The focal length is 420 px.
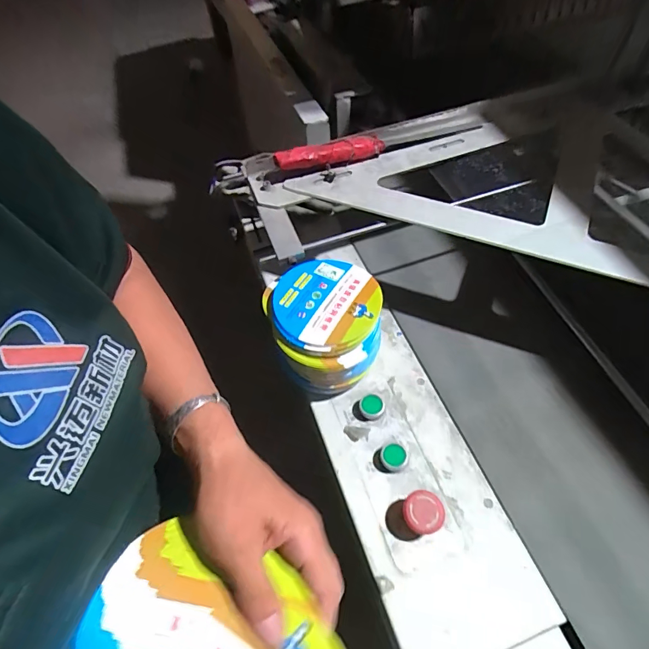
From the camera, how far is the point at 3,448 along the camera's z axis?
16.9 cm

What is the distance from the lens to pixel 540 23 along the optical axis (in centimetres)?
57.8

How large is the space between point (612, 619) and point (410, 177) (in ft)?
1.58

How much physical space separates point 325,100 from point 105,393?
69.4 cm

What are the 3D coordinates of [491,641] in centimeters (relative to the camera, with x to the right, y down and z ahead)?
(14.1, 26.7, 35.6)

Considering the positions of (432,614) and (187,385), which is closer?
(187,385)

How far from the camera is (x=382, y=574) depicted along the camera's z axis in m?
0.38

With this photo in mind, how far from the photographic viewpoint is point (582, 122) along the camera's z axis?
58.6cm

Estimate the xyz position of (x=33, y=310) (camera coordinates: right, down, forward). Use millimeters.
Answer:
(-133, -6, 193)

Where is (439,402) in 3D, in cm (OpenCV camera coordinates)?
(13.0, 8.8, 47.3)

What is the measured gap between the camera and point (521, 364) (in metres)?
0.49

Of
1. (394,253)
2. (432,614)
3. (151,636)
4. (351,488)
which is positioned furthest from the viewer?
(394,253)

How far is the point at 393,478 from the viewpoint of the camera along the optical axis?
431 mm

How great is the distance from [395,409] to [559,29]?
0.62 metres

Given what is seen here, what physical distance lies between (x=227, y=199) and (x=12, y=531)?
2.73m

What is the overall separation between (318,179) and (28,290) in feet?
1.21

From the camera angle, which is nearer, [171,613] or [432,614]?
[171,613]

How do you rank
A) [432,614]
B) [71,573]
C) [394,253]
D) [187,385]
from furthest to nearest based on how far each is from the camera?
[394,253], [432,614], [187,385], [71,573]

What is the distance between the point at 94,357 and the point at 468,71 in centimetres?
72.5

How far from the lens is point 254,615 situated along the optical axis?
0.767 feet

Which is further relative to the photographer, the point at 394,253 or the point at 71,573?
the point at 394,253

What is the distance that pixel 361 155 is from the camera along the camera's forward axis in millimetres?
504

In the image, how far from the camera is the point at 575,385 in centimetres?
52.8
